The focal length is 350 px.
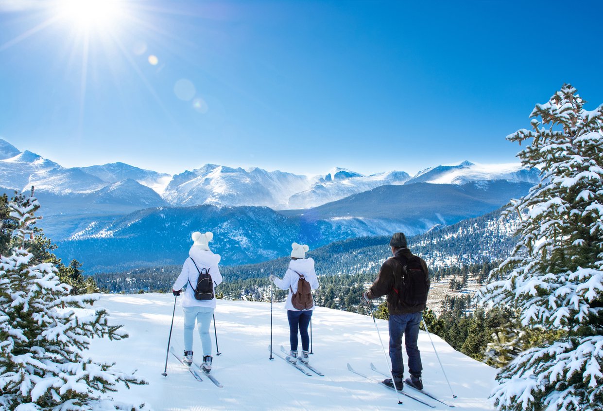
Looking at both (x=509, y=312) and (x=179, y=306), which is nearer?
(x=509, y=312)

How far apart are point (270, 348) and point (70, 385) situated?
601cm

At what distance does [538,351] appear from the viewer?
4.95m

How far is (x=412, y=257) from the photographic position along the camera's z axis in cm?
664

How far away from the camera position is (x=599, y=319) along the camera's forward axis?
4.77 meters

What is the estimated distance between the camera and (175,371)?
7.24 metres

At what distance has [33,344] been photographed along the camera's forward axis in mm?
3453

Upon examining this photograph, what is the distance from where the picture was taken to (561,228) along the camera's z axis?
203 inches

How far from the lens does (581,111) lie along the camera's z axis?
5.75 metres

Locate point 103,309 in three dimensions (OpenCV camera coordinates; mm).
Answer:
(-2085, 1088, 3699)

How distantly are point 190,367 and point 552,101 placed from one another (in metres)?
8.41

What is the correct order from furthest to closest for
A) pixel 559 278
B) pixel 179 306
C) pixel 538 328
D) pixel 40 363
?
pixel 179 306 > pixel 538 328 > pixel 559 278 > pixel 40 363

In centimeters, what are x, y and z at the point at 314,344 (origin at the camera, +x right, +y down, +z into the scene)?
(38, 400, 1017)

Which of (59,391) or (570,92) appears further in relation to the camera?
(570,92)

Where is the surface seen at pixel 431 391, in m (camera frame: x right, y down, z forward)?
(2.50, 3.59, 6.79)

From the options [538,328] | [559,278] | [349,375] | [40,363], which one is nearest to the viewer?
[40,363]

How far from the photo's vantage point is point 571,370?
4.34 m

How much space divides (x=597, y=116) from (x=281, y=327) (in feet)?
33.7

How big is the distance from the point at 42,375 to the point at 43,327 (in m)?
0.44

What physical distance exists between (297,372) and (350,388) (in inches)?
50.0

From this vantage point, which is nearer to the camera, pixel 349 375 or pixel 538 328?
pixel 538 328

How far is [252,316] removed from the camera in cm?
1418

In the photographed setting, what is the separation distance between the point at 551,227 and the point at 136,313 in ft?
43.4
